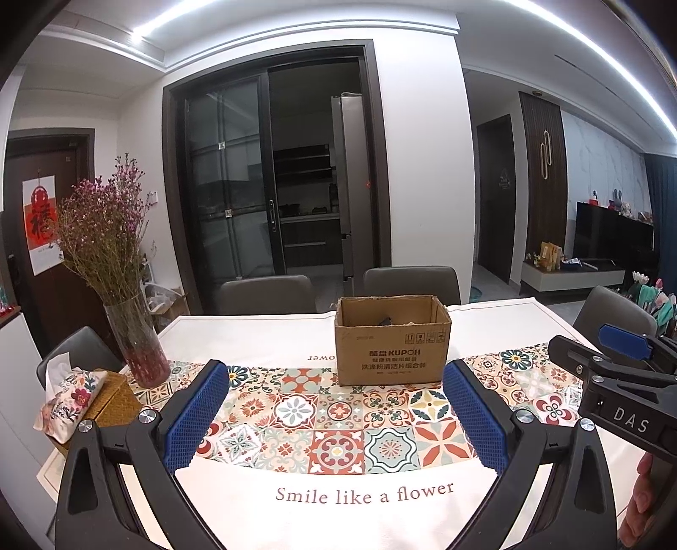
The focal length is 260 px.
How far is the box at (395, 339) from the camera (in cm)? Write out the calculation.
Real size ≈ 22.6 cm
Edges: (335, 342), (449, 338)
Size in pixels = √((449 - 335)² + (342 - 338)²) = 114 px
Depth = focal length · real size / size in pixels = 260 · 22.6 / 114 = 51.5 cm
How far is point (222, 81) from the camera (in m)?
1.290
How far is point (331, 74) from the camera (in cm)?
219.4
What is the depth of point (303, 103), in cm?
279.5
